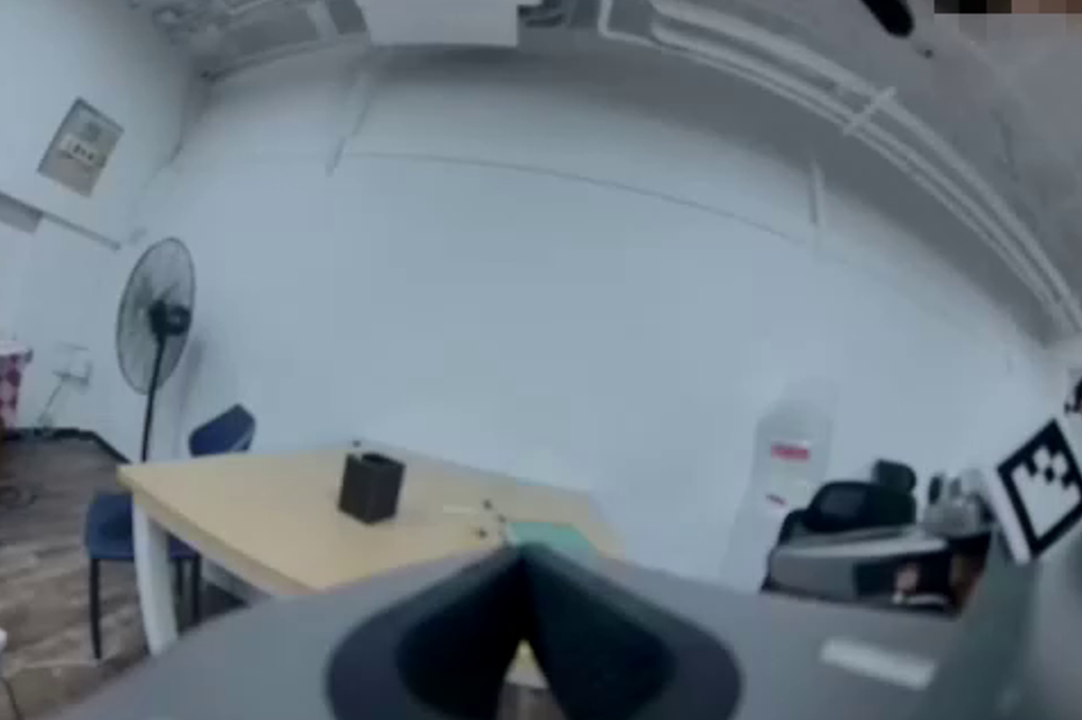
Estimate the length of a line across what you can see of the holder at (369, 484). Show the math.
True size ≈ 11.4 cm
Edges: (342, 482), (401, 493)
Size in pixels = sqrt((401 - 342)^2 + (493 - 482)^2) = 60 px
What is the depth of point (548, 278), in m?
1.385
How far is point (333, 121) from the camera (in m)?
1.562
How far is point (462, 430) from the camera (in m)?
1.349
